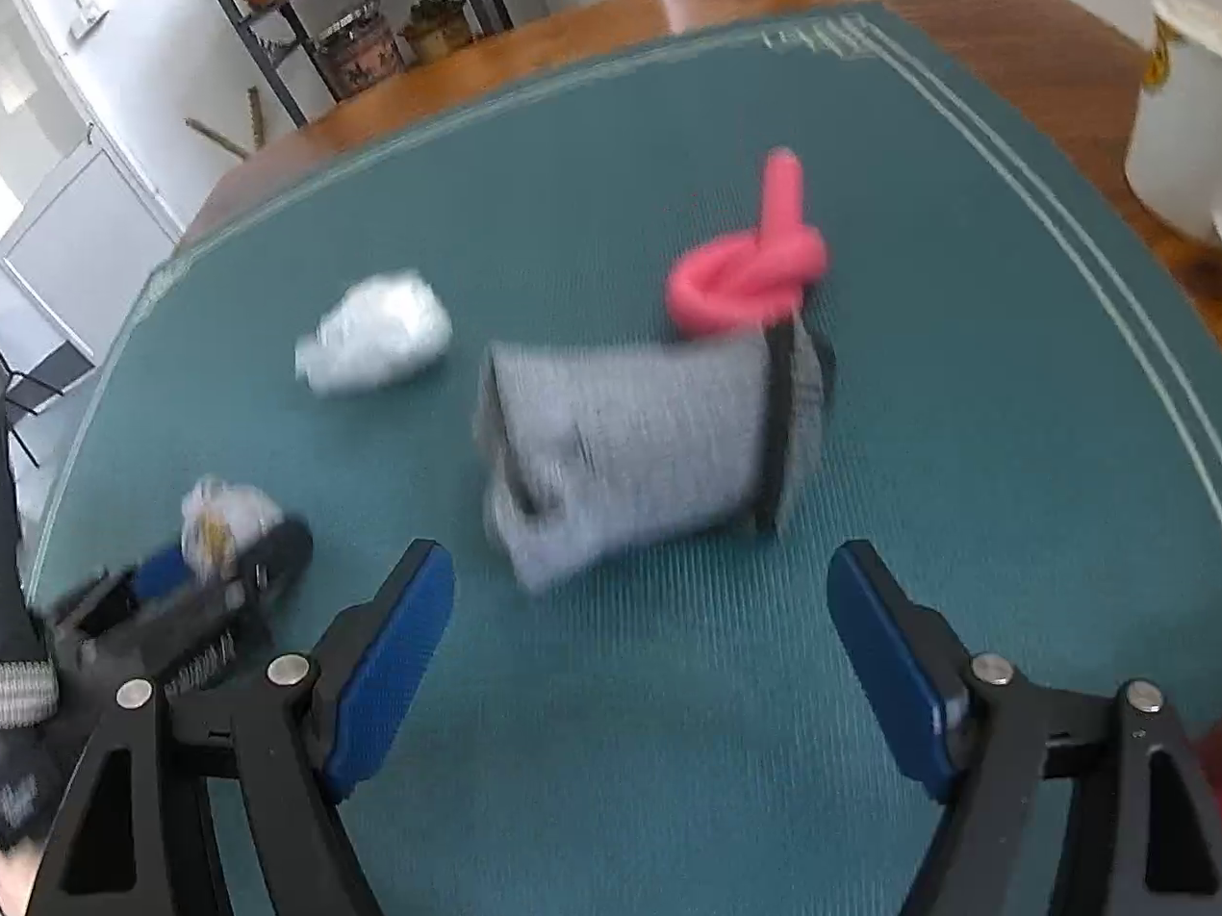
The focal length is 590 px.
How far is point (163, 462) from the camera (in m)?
0.276
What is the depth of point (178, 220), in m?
1.665
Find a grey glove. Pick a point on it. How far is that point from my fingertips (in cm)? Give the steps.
Where the fingertips would meet: at (644, 552), depth ~ 12.9 cm
Grey glove: at (611, 448), depth ~ 13.3 cm
Forward = object depth - fingertip depth = 13.3 - 12.9 = 0.4 cm
Right of the fingertips ~ -0.7 cm
Down from the fingertips ~ -2.3 cm
Total distance = sqrt(forward**2 + right**2 + down**2) = sqrt(0.4**2 + (-0.7)**2 + (-2.3)**2) = 2.4 cm
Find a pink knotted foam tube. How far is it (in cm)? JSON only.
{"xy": [750, 279], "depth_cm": 19.8}
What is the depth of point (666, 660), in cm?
15.4
